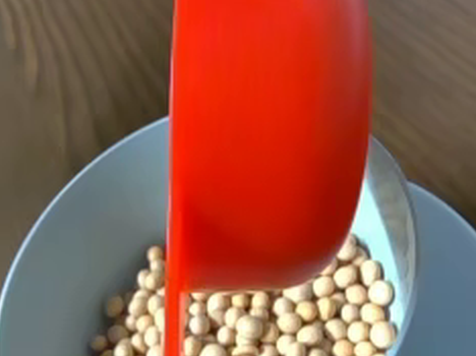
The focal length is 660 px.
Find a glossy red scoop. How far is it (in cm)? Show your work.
Location: (269, 92)
Endpoints: (172, 130), (367, 135)
Span in the image = √((367 - 172)² + (135 - 130)²) = 195 px
True span ≈ 3.0 cm
Distance from the camera = focal length · true span / span in the image = 660 · 3.0 / 195 = 10.2 cm
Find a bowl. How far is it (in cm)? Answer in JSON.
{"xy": [80, 259], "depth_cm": 21.6}
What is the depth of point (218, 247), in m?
0.10
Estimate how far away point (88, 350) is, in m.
0.22
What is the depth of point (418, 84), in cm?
28.2
